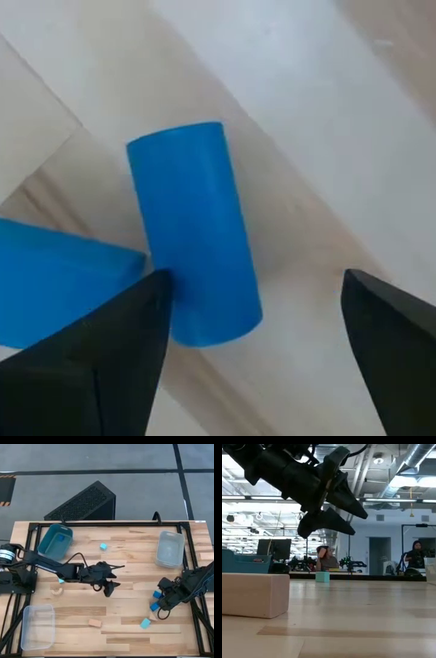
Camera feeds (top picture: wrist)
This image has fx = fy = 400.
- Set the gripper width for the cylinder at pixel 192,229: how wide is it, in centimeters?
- Something like 2.8 cm.
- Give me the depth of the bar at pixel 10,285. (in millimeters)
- Its depth is about 111 mm.
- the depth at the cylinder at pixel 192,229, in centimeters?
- It's 10.9 cm away.
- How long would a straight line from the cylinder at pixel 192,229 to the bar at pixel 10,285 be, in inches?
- About 2.1 in.
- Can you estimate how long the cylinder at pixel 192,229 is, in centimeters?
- 6.1 cm end to end.
